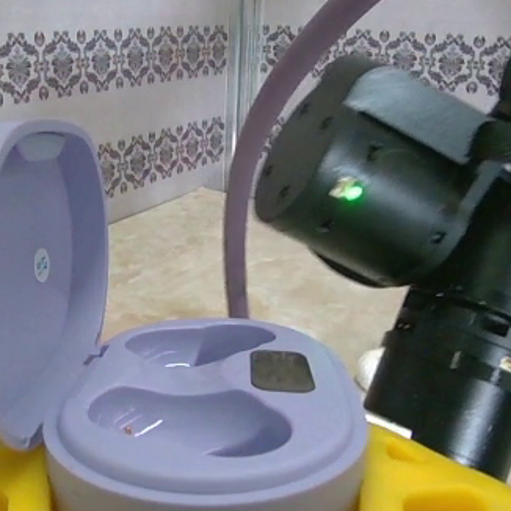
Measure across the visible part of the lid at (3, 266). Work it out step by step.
Real span: about 3.9 cm
Endpoints: (3, 123), (3, 444)
Span in the image = 444 - 123 = 321 px
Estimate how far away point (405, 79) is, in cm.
20.0
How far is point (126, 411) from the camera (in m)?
0.084
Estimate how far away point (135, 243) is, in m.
0.729
